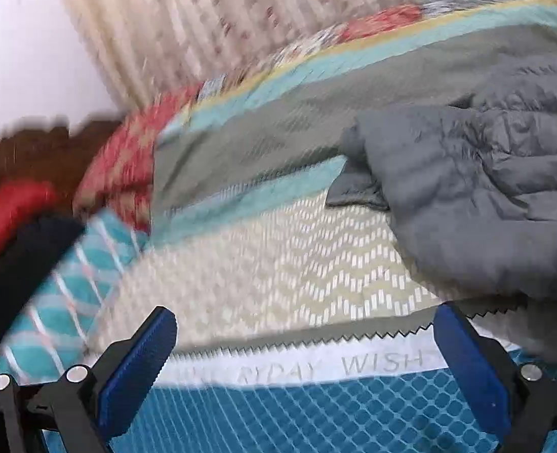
Input: At what distance from the camera does the spot at pixel (x=404, y=440) appear?
Output: 16.0 centimeters.
Input: Quick sanity check: the spot at pixel (x=51, y=295) more than 100 centimeters out from the camera?
Output: No.
Input: which is nearer, the spot at pixel (x=233, y=84) or the spot at pixel (x=176, y=67)
Output: The spot at pixel (x=233, y=84).
Input: So how far away from us is the spot at pixel (x=175, y=116) in this picture?
Output: 81.0 centimeters.
Input: I'm trying to figure out if the spot at pixel (x=385, y=232) or the spot at pixel (x=447, y=187) is closer to the camera. Which?
Output: The spot at pixel (x=447, y=187).
